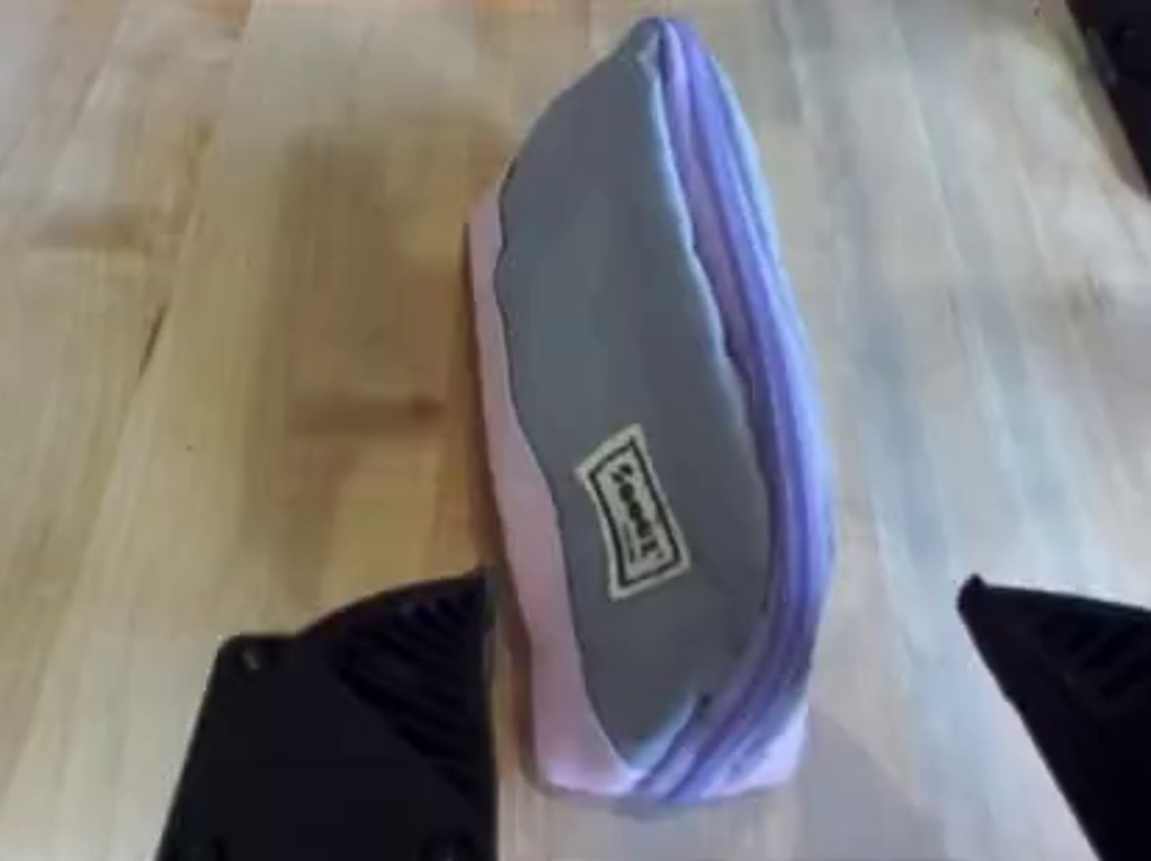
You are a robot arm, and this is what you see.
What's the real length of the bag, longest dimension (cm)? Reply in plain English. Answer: A ruler laid along the bag would read about 18.2 centimetres.
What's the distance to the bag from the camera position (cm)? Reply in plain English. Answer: In this image, the depth of the bag is roughly 22.0 centimetres.
